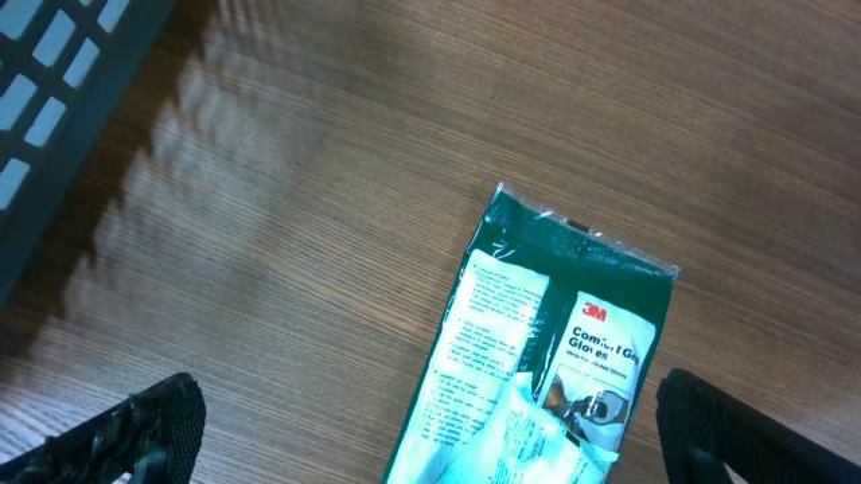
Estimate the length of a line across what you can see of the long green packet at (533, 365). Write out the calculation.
Real size ≈ 12.8 cm
Endpoints: (438, 331), (634, 402)
Size in pixels = √((634 − 438)² + (402 − 331)²) = 208 px
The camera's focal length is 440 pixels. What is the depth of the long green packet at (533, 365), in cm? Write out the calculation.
Distance from the camera = focal length × real size / size in pixels = 440 × 12.8 / 208 = 27.1 cm
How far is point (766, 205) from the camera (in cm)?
31.0
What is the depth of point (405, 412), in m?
0.27
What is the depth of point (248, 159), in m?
0.28
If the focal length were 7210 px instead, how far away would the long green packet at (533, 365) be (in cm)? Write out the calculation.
Distance from the camera = focal length × real size / size in pixels = 7210 × 12.8 / 208 = 443.7 cm
